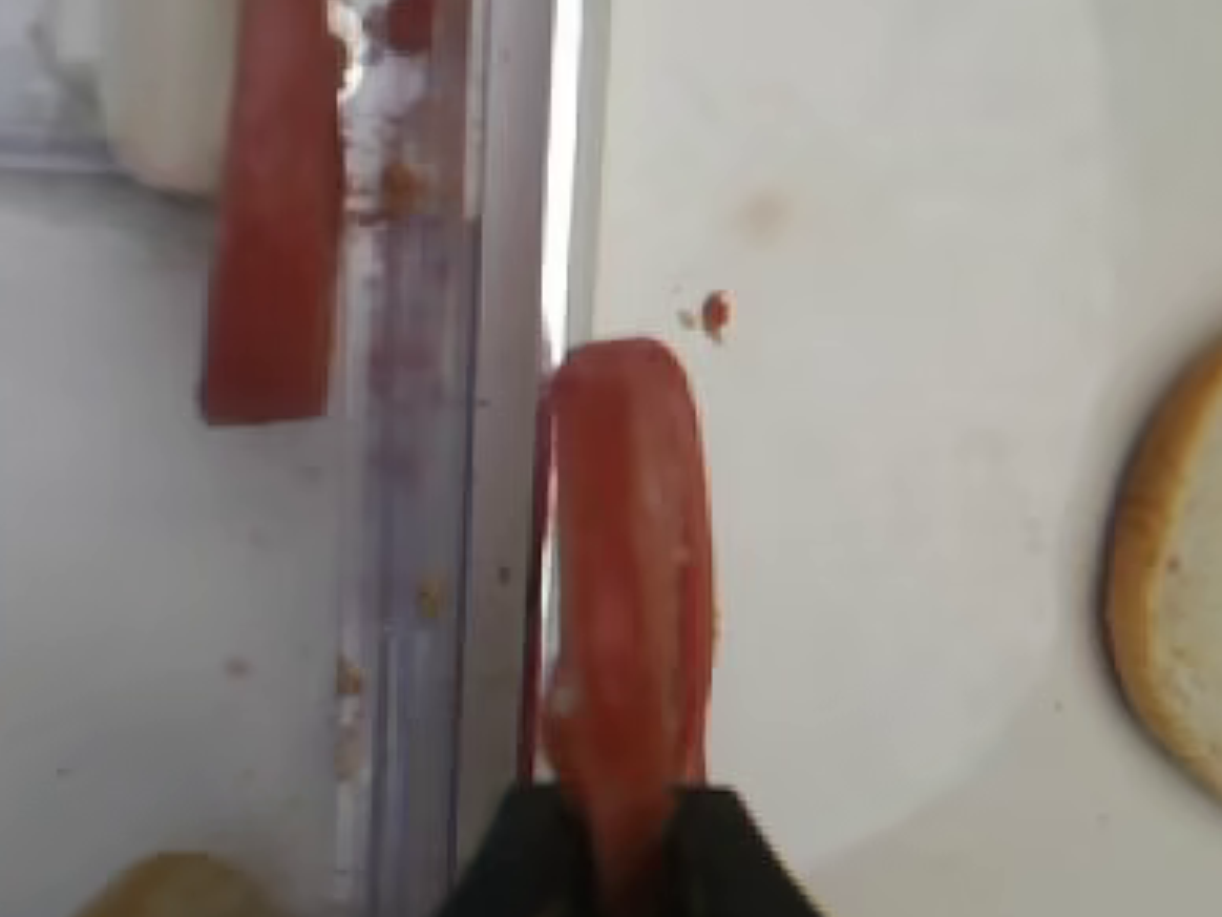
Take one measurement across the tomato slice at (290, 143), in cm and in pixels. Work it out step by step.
Actual size ~ 1.0 cm
Edges: (230, 140), (340, 147)
Size in the image = sqrt((340 - 230)**2 + (147 - 140)**2) = 110 px
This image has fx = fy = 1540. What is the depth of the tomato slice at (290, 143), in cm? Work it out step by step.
Depth = focal length * actual size / size in the image = 1540 * 1.0 / 110 = 14.0 cm
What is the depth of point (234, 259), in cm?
14.9
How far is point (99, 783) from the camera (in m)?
0.211
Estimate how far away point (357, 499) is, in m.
0.210
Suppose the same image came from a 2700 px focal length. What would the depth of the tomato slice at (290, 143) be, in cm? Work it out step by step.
Depth = focal length * actual size / size in the image = 2700 * 1.0 / 110 = 24.5 cm
